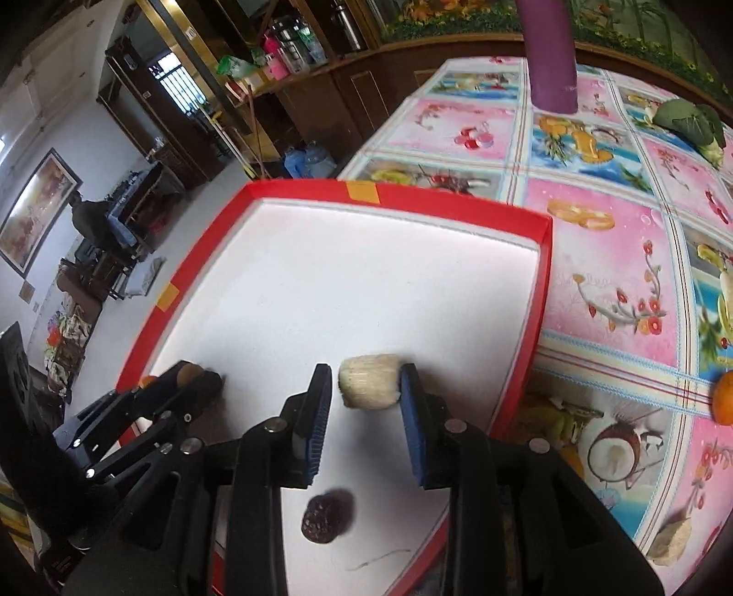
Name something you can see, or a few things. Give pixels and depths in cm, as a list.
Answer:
- red-rimmed white tray (412, 197): 15.9 cm
- dark red fruit (328, 516): 9.4 cm

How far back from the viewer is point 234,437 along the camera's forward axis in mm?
138

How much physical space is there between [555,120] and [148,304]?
2662 mm

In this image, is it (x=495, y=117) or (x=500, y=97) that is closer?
(x=495, y=117)

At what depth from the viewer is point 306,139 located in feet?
4.60

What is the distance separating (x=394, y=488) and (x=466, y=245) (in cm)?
13.2

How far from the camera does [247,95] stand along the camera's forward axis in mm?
1244

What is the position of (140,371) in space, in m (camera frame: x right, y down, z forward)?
(-0.194, 0.060, 0.184)

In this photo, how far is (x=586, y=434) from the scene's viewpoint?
8.6 centimetres

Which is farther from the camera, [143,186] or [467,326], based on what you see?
[143,186]

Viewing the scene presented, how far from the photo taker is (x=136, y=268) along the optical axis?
2.33 m

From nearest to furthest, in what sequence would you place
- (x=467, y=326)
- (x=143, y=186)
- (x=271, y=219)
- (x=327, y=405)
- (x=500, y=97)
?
(x=327, y=405)
(x=467, y=326)
(x=271, y=219)
(x=500, y=97)
(x=143, y=186)

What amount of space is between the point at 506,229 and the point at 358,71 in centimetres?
127.9

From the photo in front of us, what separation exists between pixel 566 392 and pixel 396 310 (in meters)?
0.10

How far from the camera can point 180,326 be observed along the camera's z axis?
0.20 metres

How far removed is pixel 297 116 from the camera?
1.25 m

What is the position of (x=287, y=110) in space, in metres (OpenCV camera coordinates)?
(-0.409, -1.043, 1.239)

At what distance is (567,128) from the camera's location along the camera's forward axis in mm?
187
